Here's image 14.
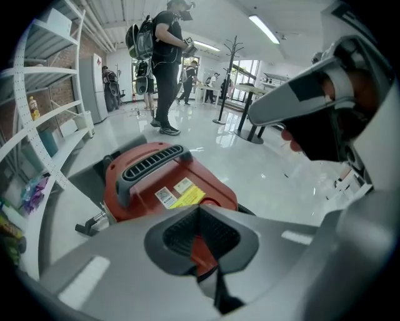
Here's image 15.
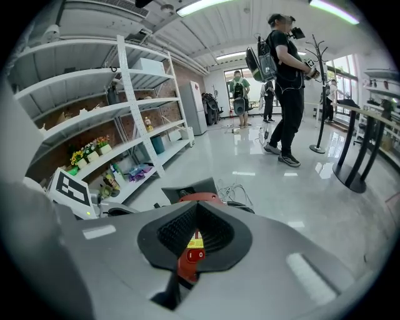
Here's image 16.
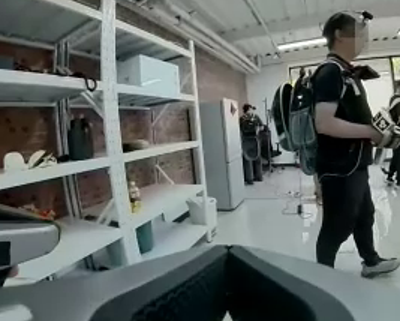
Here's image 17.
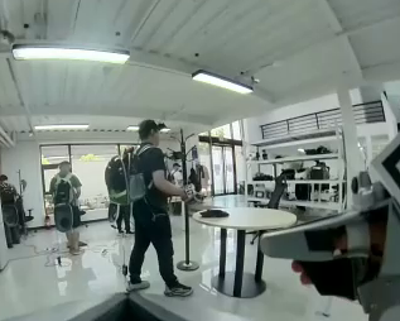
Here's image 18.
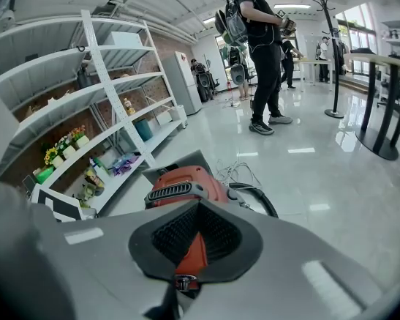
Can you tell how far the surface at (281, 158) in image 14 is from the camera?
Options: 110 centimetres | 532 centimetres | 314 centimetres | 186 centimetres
110 centimetres
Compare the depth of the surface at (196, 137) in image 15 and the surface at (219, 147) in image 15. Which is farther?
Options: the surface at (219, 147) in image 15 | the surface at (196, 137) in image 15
the surface at (196, 137) in image 15
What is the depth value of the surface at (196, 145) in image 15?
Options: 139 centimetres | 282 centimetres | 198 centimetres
198 centimetres
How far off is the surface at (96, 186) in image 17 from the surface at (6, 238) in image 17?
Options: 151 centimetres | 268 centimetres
268 centimetres
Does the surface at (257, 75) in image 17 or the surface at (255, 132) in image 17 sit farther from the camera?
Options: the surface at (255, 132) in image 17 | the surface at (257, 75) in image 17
the surface at (255, 132) in image 17
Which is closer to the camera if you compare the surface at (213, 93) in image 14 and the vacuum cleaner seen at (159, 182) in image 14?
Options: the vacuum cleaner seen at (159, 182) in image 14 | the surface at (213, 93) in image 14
the vacuum cleaner seen at (159, 182) in image 14
